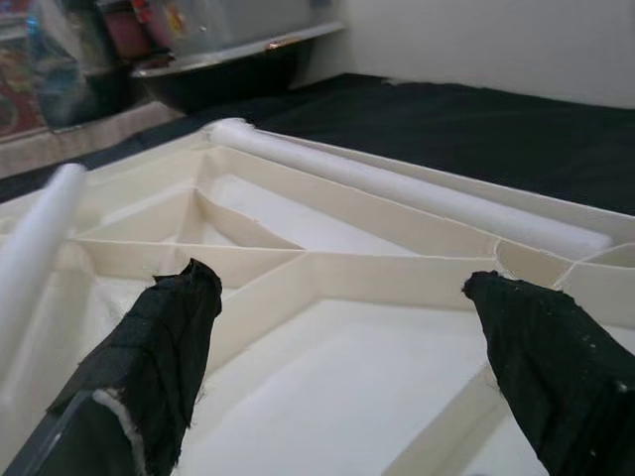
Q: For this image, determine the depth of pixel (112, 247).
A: 27.8 centimeters
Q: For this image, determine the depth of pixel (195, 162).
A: 44.9 centimeters
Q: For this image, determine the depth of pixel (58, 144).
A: 88.3 centimeters
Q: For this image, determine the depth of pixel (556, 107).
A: 44.8 centimeters
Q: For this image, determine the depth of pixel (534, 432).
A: 7.6 centimeters
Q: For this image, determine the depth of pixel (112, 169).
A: 42.9 centimeters
